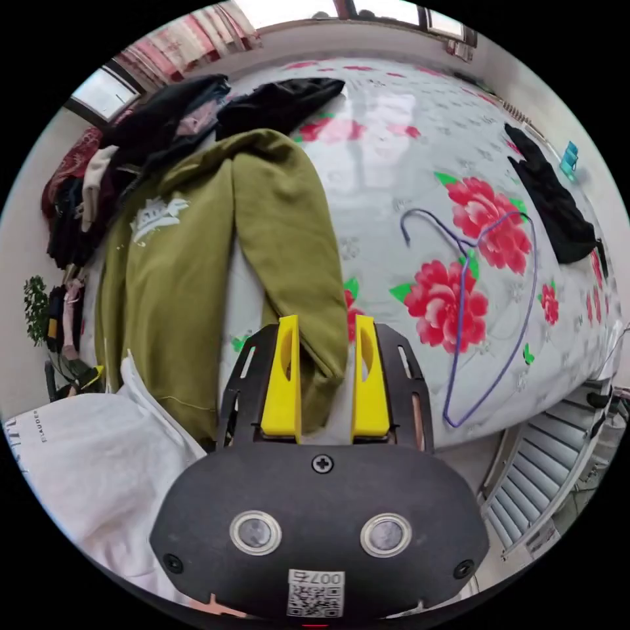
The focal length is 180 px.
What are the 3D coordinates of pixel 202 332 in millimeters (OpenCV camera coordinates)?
(-145, 13, 206)

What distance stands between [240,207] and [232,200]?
0.072ft

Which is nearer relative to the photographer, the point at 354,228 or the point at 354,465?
the point at 354,465

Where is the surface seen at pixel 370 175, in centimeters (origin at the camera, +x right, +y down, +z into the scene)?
(8.3, -22.6, 22.5)

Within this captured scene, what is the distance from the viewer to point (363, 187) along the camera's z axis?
0.225 m

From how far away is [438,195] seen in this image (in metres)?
0.207

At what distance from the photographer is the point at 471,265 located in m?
0.192

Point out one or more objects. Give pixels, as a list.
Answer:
- purple wire hanger (486,308)
- mattress (394,145)
- black garment (558,204)

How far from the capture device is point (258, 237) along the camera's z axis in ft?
0.720

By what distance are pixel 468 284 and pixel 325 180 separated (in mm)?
256

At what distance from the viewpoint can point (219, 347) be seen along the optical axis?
0.761 ft

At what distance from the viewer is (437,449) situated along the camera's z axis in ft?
0.588

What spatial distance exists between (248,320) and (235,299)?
0.122 feet

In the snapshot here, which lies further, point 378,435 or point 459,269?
point 459,269

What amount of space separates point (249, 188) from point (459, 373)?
1.253ft

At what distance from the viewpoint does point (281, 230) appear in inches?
8.49

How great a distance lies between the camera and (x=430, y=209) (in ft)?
0.679
